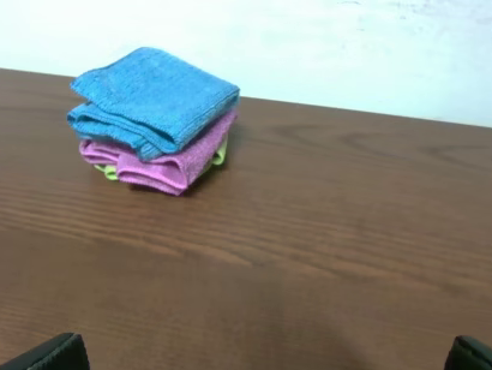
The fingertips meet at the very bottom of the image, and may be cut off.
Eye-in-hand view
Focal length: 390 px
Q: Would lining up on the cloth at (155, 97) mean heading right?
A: No
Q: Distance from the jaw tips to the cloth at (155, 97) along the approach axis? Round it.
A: 0.32 meters
